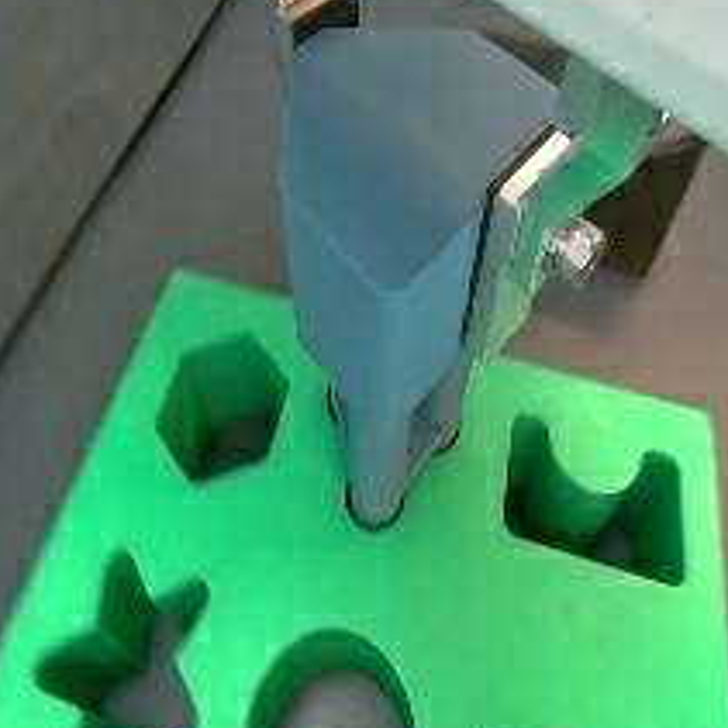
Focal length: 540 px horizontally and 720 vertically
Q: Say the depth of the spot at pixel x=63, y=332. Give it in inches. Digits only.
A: 11.7
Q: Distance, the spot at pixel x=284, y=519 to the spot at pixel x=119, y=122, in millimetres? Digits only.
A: 259
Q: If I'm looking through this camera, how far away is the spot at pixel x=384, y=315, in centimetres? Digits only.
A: 12.5
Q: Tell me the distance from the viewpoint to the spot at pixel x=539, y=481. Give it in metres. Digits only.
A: 0.220
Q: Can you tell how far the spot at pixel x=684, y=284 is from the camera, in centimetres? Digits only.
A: 29.6
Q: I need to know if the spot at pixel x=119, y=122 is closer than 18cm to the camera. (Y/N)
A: N
